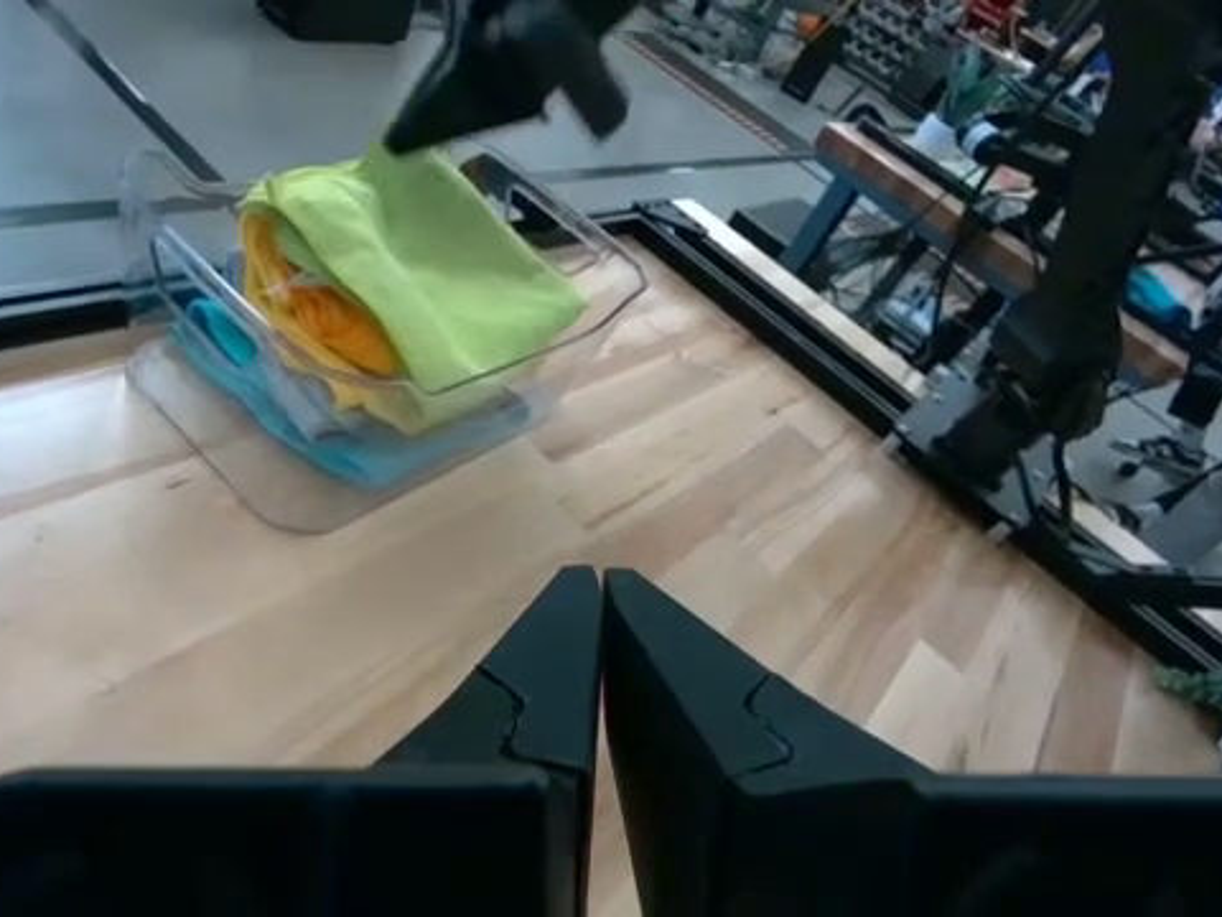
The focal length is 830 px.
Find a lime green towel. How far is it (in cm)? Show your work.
Pixel: (472, 304)
Endpoints: (326, 166), (518, 358)
Size in the image = √((518 − 326)² + (358 − 166)²) = 272 px
True size ≈ 14.2 cm
Distance from the camera = focal length × true size ÷ size in the image = 830 × 14.2 ÷ 272 = 43.3 cm
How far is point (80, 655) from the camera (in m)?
0.303
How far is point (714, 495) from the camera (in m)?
0.540
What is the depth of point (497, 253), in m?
0.468
